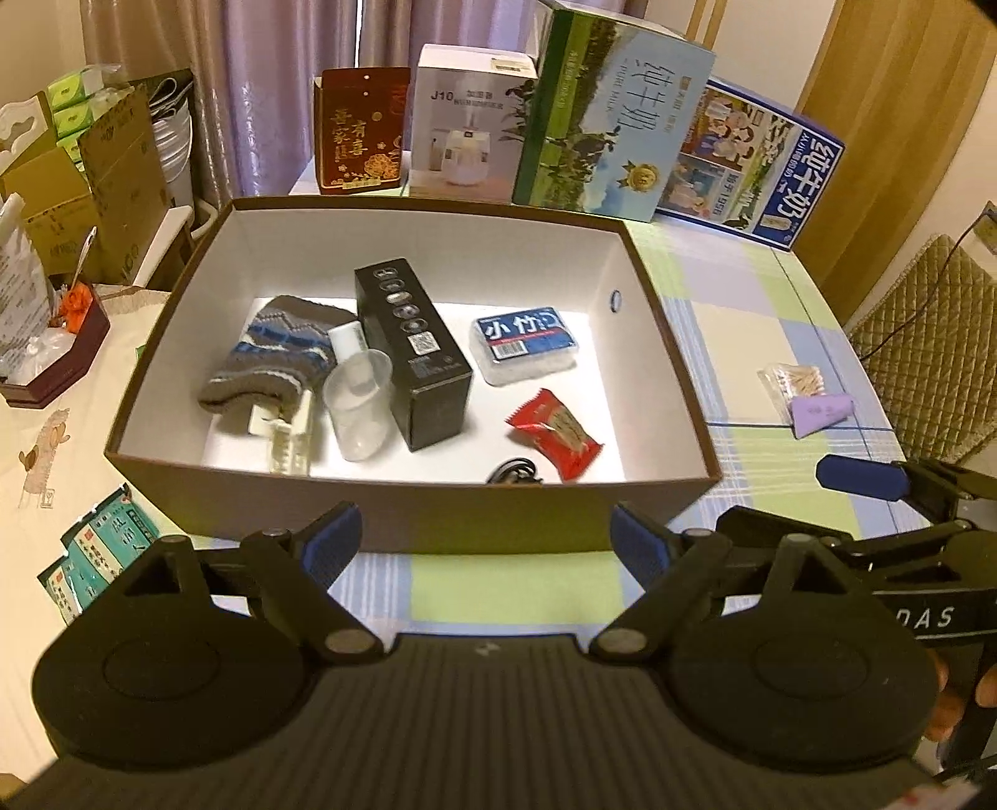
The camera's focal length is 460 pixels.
In a horizontally flipped copy of this photo, is the knitted sock located at <275, 362> to the left or right of the blue-label pack? right
Suppose I flip the picture like a mirror. Where does the knitted sock located at <275, 362> land relative to the blue-label pack: right or left? right
